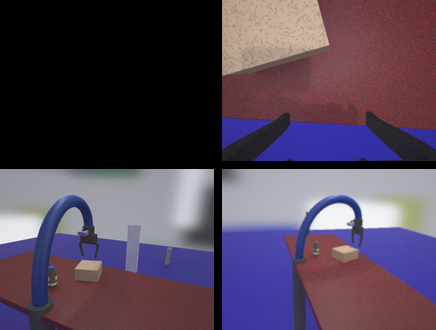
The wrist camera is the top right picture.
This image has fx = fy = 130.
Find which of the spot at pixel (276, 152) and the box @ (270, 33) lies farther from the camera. The spot at pixel (276, 152)
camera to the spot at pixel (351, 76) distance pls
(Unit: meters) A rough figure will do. 0.21 m
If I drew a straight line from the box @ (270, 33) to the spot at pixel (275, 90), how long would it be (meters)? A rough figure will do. 0.10 m
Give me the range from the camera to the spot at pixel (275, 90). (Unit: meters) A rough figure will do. 0.21 m
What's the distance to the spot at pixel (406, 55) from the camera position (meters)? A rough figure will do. 0.21 m
